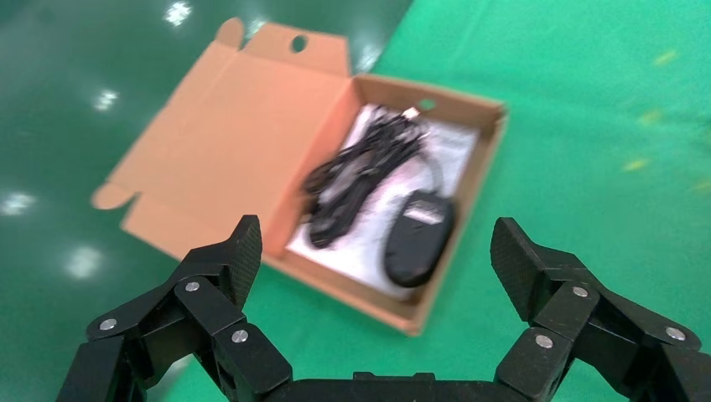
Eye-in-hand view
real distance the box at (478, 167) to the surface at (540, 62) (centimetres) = 15.0
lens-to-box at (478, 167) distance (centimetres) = 37.8
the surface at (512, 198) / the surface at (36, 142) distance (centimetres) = 75.5
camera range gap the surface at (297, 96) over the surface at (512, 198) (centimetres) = 11.3
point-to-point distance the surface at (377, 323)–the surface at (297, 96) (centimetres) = 29.9
